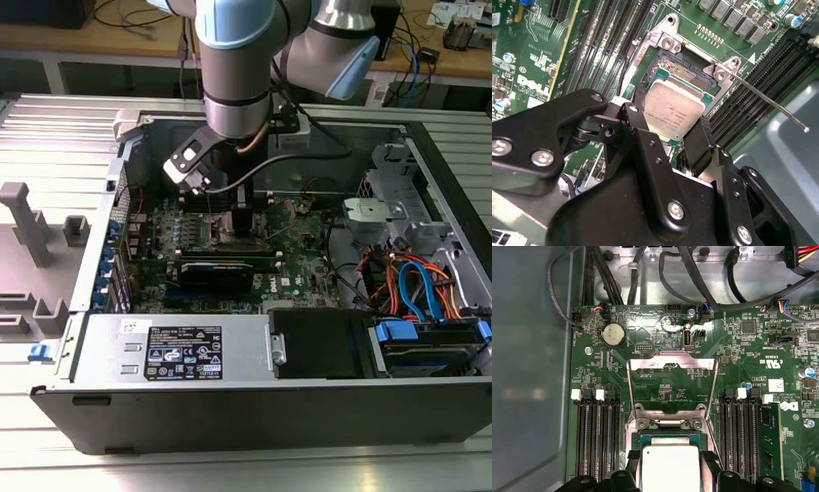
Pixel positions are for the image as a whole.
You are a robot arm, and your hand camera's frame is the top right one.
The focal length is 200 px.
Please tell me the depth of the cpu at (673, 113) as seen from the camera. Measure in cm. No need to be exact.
15cm.

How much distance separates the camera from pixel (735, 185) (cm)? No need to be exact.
9cm.

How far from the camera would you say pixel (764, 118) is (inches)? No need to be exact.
7in.

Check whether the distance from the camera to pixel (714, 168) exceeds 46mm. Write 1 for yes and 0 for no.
1

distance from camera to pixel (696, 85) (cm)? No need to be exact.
16cm.

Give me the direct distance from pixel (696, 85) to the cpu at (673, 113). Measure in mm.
31mm.

